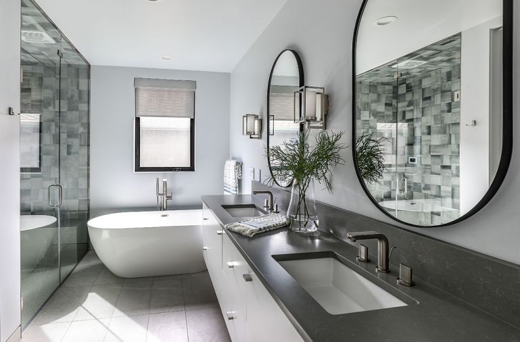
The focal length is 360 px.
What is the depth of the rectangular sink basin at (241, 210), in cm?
296.9
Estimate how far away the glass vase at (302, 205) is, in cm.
193.1
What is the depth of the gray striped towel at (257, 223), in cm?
199.4
